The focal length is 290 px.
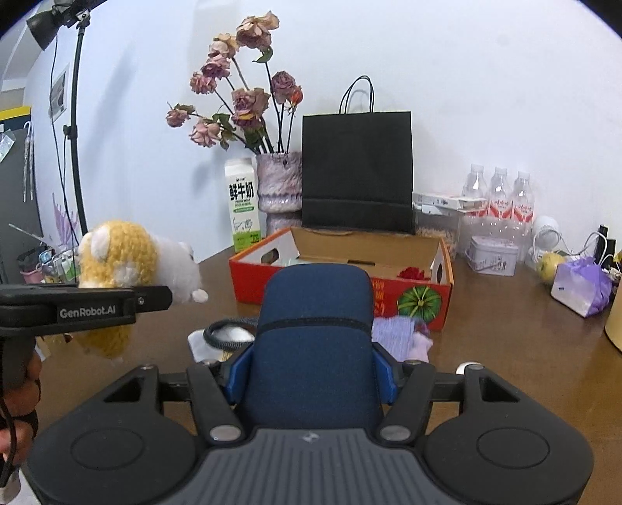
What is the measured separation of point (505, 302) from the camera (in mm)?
425

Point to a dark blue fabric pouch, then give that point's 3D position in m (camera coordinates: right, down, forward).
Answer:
(315, 341), at (0.001, 0.027, 0.125)

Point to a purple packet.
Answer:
[582, 286]

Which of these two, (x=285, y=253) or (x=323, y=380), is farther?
(x=285, y=253)

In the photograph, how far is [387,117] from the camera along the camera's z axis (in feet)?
1.719

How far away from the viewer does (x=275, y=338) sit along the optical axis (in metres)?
0.129

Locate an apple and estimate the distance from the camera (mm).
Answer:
(550, 264), 441 mm

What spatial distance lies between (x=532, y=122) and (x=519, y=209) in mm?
237

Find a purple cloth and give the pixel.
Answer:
(400, 336)

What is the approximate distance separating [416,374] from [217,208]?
37.09 inches

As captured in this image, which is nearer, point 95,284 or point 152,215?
point 95,284

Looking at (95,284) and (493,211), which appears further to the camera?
(493,211)

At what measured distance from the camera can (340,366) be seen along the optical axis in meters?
0.116

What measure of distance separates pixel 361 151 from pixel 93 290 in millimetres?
586

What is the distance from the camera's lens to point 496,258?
1.715 feet

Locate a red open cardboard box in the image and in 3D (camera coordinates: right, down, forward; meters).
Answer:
(424, 299), at (0.145, 0.025, 0.354)

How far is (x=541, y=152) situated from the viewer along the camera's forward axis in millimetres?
493

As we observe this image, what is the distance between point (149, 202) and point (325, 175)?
0.821 m

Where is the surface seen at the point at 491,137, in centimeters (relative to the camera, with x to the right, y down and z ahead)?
(43.6, -34.7, 54.0)

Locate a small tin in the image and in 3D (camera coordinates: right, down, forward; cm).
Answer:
(493, 254), at (38.1, -5.4, 52.3)

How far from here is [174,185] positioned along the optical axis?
95.1 cm

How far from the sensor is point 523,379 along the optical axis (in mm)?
256

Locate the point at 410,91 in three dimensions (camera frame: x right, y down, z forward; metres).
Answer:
(0.242, -0.465, 0.572)
